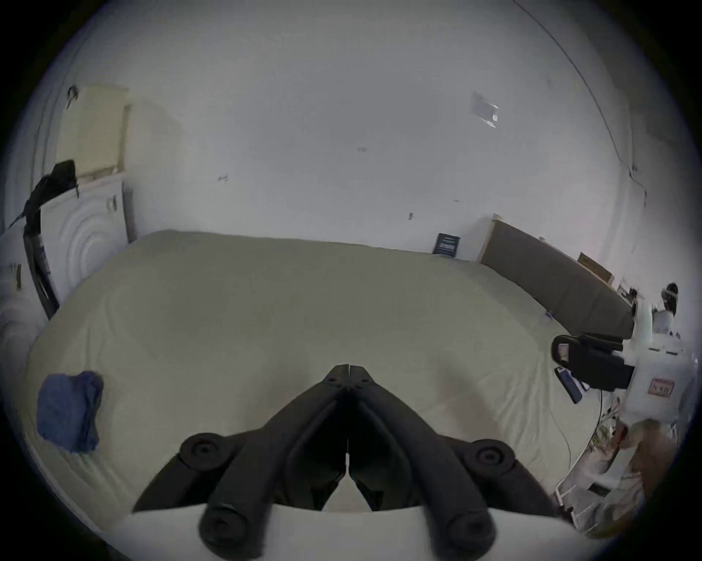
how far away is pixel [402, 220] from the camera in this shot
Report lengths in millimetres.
roughly 1073 millimetres
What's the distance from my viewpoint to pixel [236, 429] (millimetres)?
roughly 225 millimetres
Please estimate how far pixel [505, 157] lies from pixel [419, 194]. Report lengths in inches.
roughly 29.0 inches
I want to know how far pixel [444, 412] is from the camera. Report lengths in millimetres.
roughly 309 millimetres
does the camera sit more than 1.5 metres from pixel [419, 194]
nope
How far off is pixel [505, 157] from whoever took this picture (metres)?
roughly 0.952 metres
